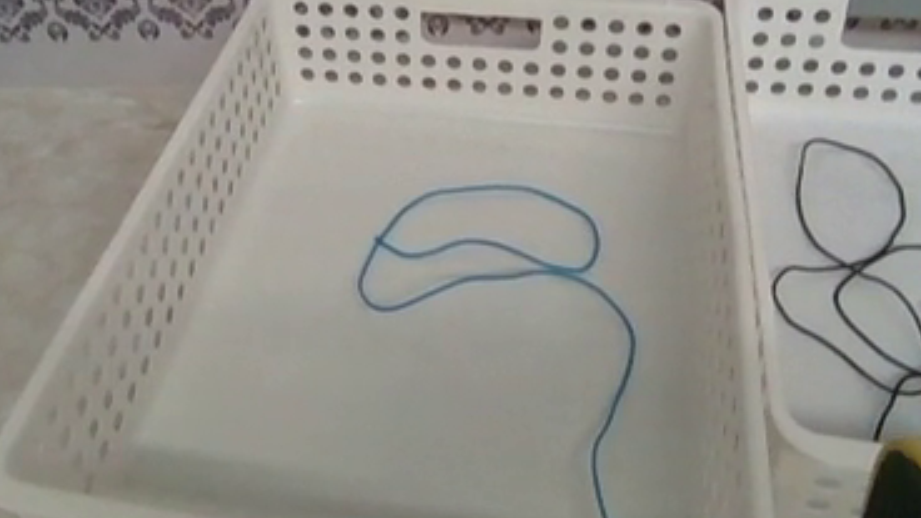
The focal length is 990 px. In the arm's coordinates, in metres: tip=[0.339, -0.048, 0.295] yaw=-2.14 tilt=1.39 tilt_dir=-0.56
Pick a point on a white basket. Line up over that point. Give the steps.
White basket: pixel (228, 439)
Spot straight below the gripper: below the image
Error right in the image ≈ -0.074 m
Error up in the image ≈ 0.206 m
Image right, in the arm's axes = (cos(yaw), sin(yaw)) = (cos(-2.14), sin(-2.14)) = (-0.539, -0.842)
Image up, in the arm's axes = (-sin(yaw), cos(yaw)) = (0.842, -0.539)
Move = error right × image right + error up × image up = -0.074 × (-0.539, -0.842) + 0.206 × (0.842, -0.539) = (0.213, -0.049) m
Goal = tip + move = (0.339, -0.048) + (0.213, -0.049) = (0.552, -0.097) m
Distance to move = √(0.213² + (-0.049)²) = 0.219 m
Lined up to begin with (within 0.02 m)? 0.219 ≥ 0.02, so no
